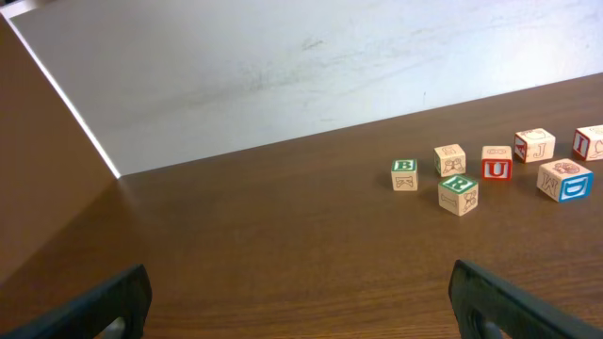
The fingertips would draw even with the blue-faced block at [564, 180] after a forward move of 19.4 cm.
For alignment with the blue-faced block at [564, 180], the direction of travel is right.
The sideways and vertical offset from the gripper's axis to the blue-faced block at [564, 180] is 26.0 cm right and 6.8 cm down.
